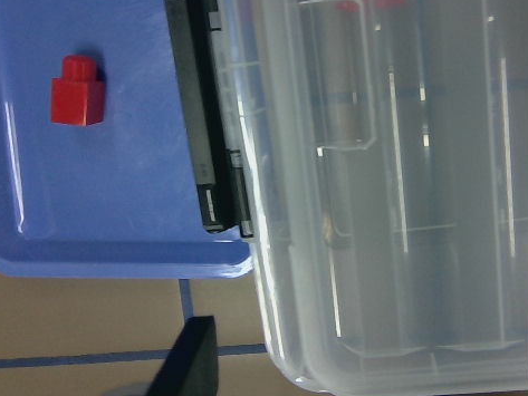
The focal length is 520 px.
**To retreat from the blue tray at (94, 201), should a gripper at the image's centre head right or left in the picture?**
Right.

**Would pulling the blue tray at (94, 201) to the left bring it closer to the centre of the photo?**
No.

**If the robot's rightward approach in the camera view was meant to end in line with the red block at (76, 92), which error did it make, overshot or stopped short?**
Overshot.

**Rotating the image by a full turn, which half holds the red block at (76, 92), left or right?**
Left.

